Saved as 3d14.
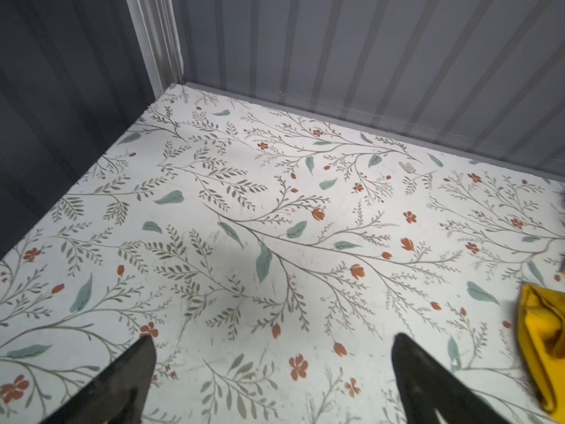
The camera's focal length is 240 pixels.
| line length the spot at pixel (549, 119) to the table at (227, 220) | 19.1 inches |
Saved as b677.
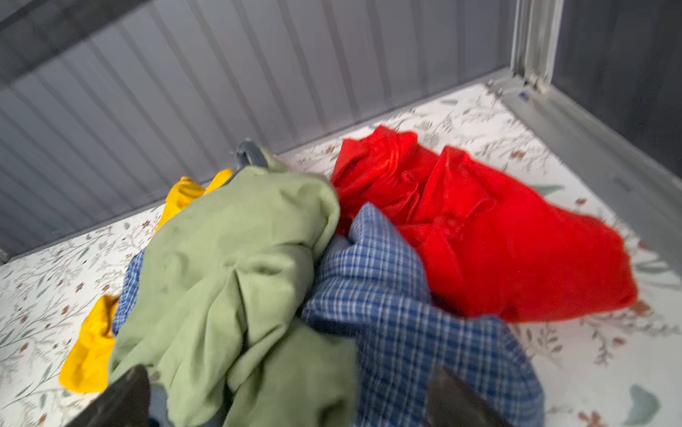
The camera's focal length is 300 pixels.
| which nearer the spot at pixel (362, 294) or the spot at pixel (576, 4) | the spot at pixel (362, 294) |
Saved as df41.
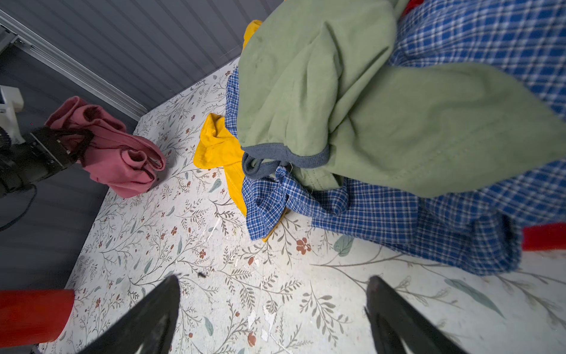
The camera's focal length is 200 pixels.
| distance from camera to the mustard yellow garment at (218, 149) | 15.1 inches |
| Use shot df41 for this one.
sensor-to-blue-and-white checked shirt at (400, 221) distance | 6.3 inches |
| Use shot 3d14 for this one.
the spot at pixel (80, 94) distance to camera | 11.3 inches |
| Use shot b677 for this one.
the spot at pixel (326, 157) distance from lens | 19.2 inches |
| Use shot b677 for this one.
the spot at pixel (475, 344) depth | 5.8 inches |
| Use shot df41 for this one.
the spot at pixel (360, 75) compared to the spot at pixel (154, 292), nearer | the spot at pixel (154, 292) |
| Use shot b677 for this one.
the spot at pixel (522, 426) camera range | 5.9 inches |
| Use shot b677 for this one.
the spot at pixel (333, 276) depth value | 8.2 inches |
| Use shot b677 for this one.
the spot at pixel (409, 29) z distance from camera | 17.8 inches |
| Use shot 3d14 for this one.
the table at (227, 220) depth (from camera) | 10.4 inches |
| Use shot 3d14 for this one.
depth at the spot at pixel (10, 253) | 8.3 inches |
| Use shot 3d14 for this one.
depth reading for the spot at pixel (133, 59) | 14.1 inches |
